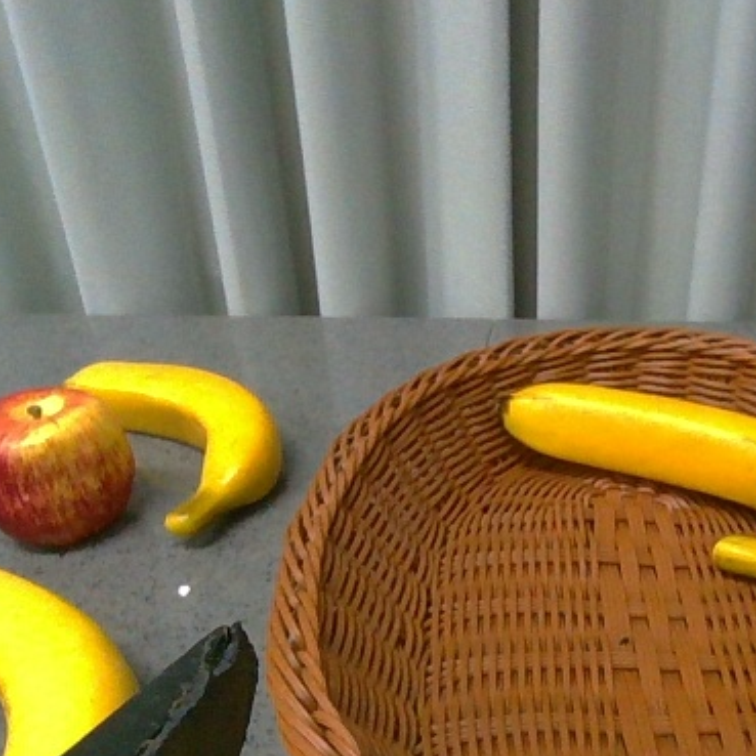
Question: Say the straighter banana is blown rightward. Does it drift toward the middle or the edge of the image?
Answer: the edge

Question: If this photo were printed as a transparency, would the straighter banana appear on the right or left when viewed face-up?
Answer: right

